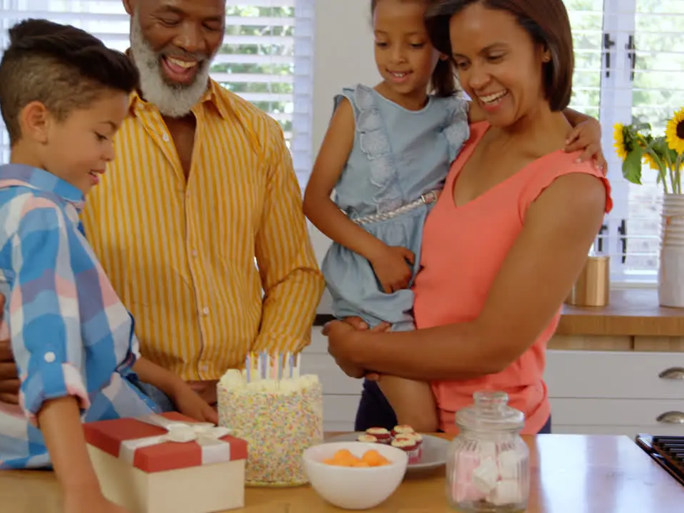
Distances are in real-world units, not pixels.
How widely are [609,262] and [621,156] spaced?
0.35 metres

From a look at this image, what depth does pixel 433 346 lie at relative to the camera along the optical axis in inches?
67.2

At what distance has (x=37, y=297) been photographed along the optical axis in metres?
1.23

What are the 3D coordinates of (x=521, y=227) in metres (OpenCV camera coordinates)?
(0.31, -0.05, 1.71)

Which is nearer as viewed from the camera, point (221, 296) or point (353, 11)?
point (221, 296)

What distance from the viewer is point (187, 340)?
186 centimetres

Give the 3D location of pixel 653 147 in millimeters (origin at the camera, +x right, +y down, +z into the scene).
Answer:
(1002, -352, 3245)

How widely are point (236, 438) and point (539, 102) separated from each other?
2.79ft

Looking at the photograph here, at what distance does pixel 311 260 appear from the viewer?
2.03 metres

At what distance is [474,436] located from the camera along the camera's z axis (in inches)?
51.1

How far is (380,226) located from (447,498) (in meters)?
0.79

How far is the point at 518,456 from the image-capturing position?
4.26 feet

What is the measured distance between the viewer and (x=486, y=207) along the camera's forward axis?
1.75m

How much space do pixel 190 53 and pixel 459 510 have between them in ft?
3.20

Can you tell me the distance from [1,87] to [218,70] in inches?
90.6

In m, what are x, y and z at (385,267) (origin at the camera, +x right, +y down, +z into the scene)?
(0.08, 0.02, 1.95)

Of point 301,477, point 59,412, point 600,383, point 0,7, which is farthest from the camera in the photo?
point 0,7

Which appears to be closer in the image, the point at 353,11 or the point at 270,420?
the point at 270,420

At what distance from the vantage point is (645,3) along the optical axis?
3764 mm

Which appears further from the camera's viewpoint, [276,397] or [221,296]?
[221,296]

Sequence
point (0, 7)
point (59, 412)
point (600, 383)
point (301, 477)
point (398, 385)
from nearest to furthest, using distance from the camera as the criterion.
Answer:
point (59, 412) < point (301, 477) < point (398, 385) < point (600, 383) < point (0, 7)

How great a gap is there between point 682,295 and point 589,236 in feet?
5.52

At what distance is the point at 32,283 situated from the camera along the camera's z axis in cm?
124
